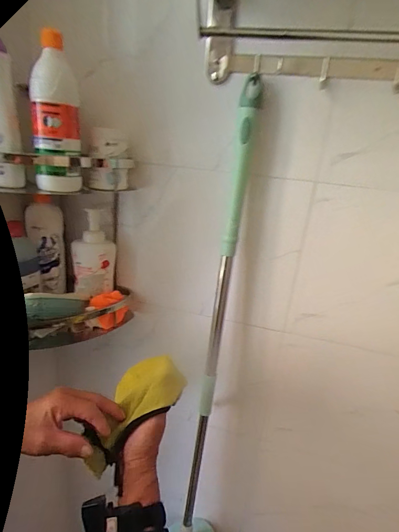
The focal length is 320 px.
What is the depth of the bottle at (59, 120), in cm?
48.1
